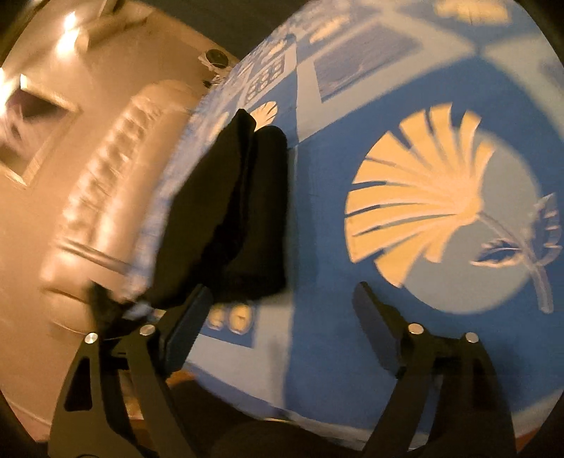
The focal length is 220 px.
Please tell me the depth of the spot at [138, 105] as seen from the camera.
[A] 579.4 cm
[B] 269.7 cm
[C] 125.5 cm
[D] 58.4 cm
[C]

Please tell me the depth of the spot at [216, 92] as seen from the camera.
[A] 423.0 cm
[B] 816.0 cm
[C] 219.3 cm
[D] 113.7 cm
[D]

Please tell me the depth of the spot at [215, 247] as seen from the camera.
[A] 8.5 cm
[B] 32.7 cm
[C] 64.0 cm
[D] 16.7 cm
[D]

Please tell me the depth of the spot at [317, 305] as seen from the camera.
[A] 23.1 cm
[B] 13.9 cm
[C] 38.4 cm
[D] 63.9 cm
[B]

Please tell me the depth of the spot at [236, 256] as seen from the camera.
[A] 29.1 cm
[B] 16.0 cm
[B]

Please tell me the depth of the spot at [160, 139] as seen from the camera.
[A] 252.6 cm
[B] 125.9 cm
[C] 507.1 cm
[B]

